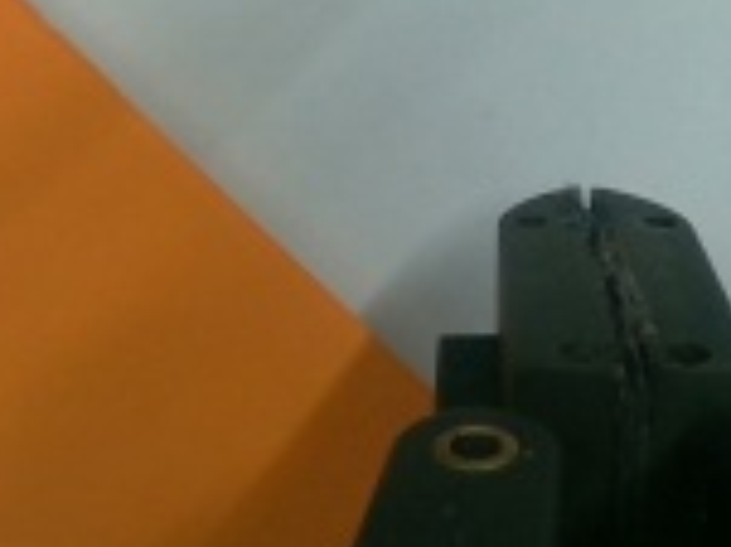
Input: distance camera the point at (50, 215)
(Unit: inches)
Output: 4.5
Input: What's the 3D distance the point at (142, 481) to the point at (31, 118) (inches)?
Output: 1.6
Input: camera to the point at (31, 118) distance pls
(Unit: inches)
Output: 4.6
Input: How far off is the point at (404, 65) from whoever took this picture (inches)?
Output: 5.0
